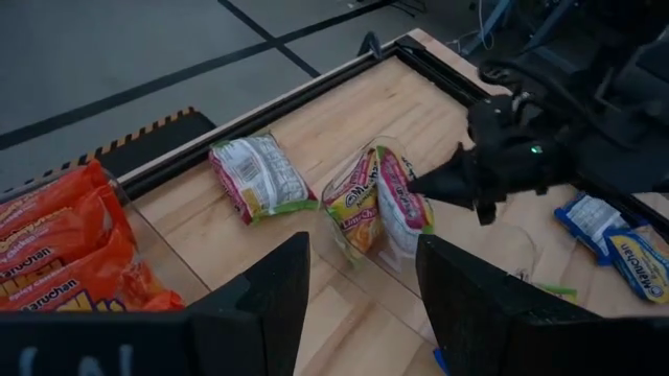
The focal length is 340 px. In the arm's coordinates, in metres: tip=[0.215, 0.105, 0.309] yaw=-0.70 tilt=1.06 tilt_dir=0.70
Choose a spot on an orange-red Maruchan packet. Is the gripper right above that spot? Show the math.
Orange-red Maruchan packet: pixel (61, 192)
Going straight down, the gripper lands: below the image
Gap right in the image ≈ -0.210 m
Gap up in the image ≈ 0.134 m
Image right, in the arm's axes = (cos(yaw), sin(yaw)) = (cos(-0.70), sin(-0.70)) = (0.765, -0.644)
Image up, in the arm's axes = (-sin(yaw), cos(yaw)) = (0.644, 0.765)
Move = gap right · image right + gap up · image up = -0.210 · (0.765, -0.644) + 0.134 · (0.644, 0.765) = (-0.074, 0.238) m
Goal = tip + move = (0.215, 0.105) + (-0.074, 0.238) = (0.141, 0.343) m
Distance to move = √((-0.074)² + 0.238²) = 0.249 m
Lined up (within 0.02 m)? 0.249 ≥ 0.02, so no
